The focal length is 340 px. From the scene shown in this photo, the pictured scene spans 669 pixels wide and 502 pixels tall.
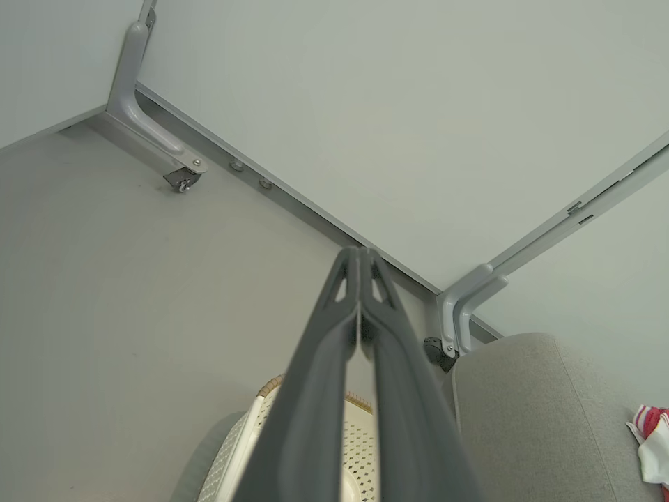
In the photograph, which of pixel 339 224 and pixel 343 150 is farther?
pixel 339 224

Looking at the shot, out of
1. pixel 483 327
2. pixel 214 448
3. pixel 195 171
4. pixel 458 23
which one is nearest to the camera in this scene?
pixel 214 448

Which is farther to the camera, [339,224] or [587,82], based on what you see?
[339,224]

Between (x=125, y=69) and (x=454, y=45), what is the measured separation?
0.594 meters

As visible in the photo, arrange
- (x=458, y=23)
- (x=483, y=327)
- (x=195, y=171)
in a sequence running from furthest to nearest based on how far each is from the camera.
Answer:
1. (x=483, y=327)
2. (x=195, y=171)
3. (x=458, y=23)

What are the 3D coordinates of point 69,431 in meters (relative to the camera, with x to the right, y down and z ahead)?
(-0.320, 0.219, 0.414)

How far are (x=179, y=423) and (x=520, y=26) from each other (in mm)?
849

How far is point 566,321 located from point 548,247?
0.304m

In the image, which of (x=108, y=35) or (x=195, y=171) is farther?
(x=195, y=171)

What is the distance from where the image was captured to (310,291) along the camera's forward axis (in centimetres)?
78.8

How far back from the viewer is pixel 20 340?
1.432 ft

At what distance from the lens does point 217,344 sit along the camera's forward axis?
23.07 inches

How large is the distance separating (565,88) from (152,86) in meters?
0.851

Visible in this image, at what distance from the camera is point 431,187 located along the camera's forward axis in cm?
78.8

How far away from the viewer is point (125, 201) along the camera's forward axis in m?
0.643

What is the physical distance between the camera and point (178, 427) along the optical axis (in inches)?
19.03

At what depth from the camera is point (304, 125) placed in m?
0.741

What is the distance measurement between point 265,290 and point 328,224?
13.34 inches

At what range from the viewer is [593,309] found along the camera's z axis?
942 millimetres

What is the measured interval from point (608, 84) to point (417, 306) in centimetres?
67.8

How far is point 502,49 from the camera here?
594 mm

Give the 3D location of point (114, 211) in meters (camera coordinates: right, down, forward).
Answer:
(-0.395, -0.071, 0.619)

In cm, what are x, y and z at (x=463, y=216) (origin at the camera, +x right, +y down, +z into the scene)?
(31.9, -8.6, 82.4)
